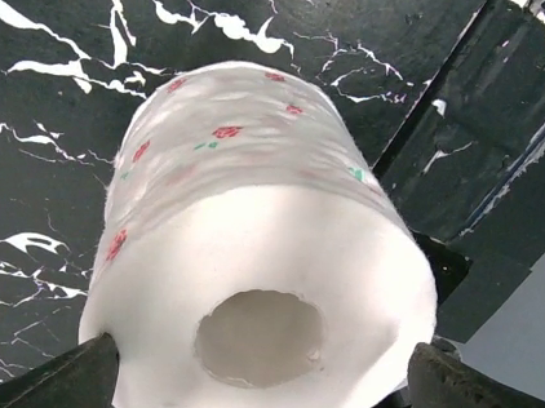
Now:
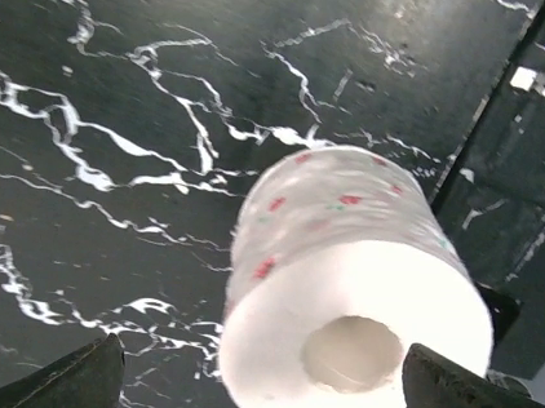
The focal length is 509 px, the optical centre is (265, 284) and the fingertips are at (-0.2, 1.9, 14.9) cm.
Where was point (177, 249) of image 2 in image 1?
[73, 170]
